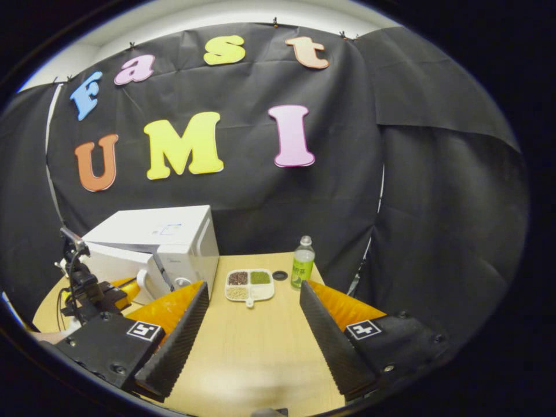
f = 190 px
Operator: Is the tray at (250, 284) further back in the scene than the microwave at (164, 237)?
(A) No (B) Yes
Robot: B
Operator: How far does the bottle at (302, 263) lie from the point of view of this shot?
(A) 99.9 centimeters (B) 49.6 centimeters (C) 24.6 centimeters
Robot: B
Operator: How far does the camera sit from the spot at (298, 81)?
(A) 134.7 centimeters (B) 62.5 centimeters (C) 29.1 centimeters
Robot: B
Operator: What distance separates the spot at (286, 246) from the tray at (250, 284)?
(A) 36.0 centimeters (B) 93.9 centimeters (C) 58.1 centimeters
Robot: A
Operator: Estimate the camera's range to the small black cap at (280, 275).
(A) 61.5 centimeters (B) 32.2 centimeters
Robot: A
Operator: What's the distance to the spot at (312, 84) from the camera position?
(A) 20.1 centimeters (B) 110.5 centimeters (C) 35.5 centimeters (D) 62.6 centimeters
Robot: D
Operator: Is the spot at (270, 291) or is the spot at (308, 139) the farther one from the camera?
(A) the spot at (308, 139) (B) the spot at (270, 291)
Robot: A
Operator: is the spot at (286, 246) more distant from the lens than the spot at (313, 170)
(A) Yes (B) No
Robot: A
